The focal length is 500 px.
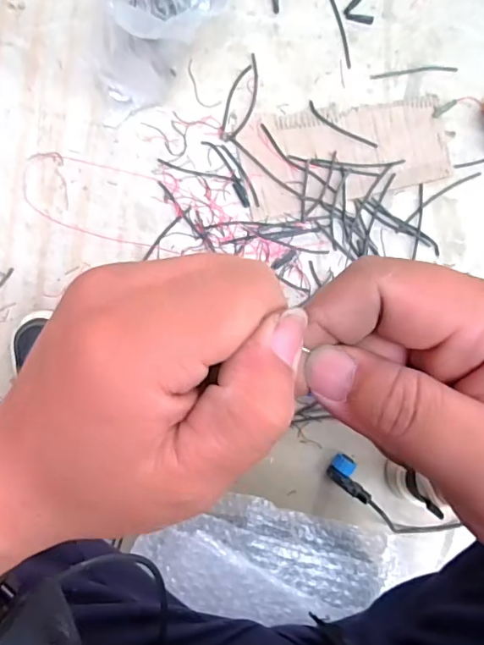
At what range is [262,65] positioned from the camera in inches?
27.99

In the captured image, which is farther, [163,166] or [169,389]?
[163,166]

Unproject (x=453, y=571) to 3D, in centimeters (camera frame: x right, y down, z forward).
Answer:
(16.5, 19.4, 38.6)

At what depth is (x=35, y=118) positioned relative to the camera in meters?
0.700

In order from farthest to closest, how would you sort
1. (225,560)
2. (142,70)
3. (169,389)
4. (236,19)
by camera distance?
1. (236,19)
2. (142,70)
3. (225,560)
4. (169,389)

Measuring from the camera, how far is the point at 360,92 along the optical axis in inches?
28.38

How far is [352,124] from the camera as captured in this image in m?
0.713

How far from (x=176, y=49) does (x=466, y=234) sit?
1.603 feet

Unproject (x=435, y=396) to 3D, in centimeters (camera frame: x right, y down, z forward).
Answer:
(5.1, 2.0, 13.1)

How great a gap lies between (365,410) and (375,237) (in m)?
0.624

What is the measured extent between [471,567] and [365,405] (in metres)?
0.315

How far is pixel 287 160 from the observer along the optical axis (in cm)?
71.1

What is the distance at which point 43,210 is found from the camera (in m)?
0.709

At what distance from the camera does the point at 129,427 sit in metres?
0.121

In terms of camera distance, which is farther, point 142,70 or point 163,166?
point 163,166

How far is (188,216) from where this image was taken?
70.5 cm

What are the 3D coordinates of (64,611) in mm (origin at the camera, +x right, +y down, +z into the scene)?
(-70, 113, 194)

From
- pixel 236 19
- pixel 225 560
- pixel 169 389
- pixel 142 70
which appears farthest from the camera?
pixel 236 19

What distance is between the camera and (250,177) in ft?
2.328

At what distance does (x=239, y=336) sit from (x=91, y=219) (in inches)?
25.01

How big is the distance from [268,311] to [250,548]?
44.1 centimetres

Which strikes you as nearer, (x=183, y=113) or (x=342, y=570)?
(x=342, y=570)

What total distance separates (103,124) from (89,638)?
0.618m
